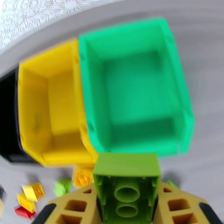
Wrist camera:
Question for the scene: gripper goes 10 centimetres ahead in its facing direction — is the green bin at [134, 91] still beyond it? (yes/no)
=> Yes
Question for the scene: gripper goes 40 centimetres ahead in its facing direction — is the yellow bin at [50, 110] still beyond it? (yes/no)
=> No
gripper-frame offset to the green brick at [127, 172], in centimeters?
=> Left 0.3 centimetres, up 3.3 centimetres, back 1.3 centimetres
